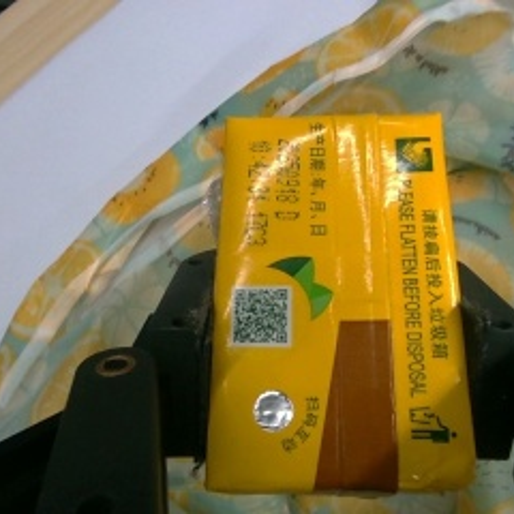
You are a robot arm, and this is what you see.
**The yellow drink carton at [339, 298] wider than 0.1 meters? Return a boolean.**
False

**Identify the direction, left or right, in which the yellow drink carton at [339, 298] must move to be horizontally centred in the picture.**
Left

